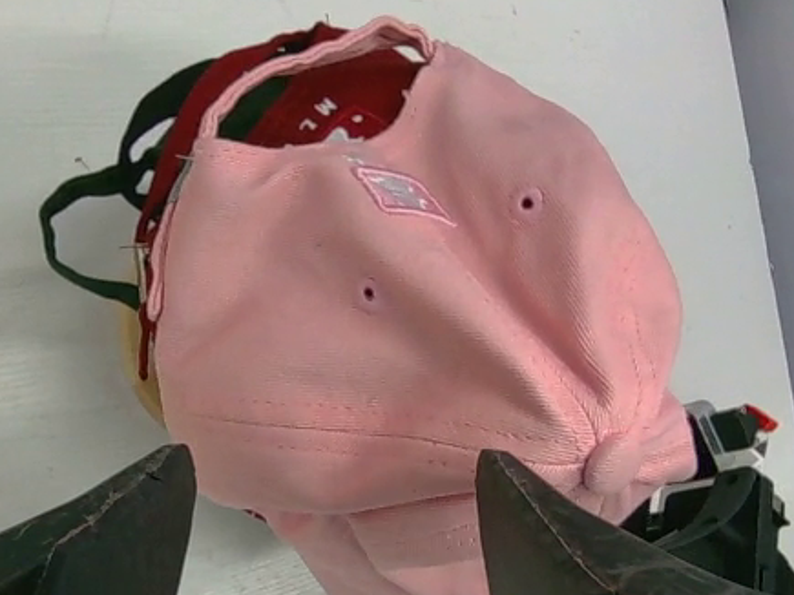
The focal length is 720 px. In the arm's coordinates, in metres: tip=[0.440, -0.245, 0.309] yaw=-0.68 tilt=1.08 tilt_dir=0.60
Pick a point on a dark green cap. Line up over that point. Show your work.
Dark green cap: pixel (110, 181)
Where the gripper would land: (257, 466)
Error right in the picture ~ -0.031 m
Error up in the picture ~ 0.100 m
Picture right, in the arm's axes = (cos(yaw), sin(yaw)) = (cos(-0.68), sin(-0.68)) = (0.778, -0.629)
Picture up, in the arm's axes = (-sin(yaw), cos(yaw)) = (0.629, 0.778)
Move = error right * picture right + error up * picture up = -0.031 * (0.778, -0.629) + 0.100 * (0.629, 0.778) = (0.039, 0.097) m
New position = tip + move = (0.440, -0.245) + (0.039, 0.097) = (0.479, -0.148) m
Distance to move = sqrt(0.039**2 + 0.097**2) = 0.105 m
Lined up to begin with (within 0.02 m)? 0.105 >= 0.02, so no
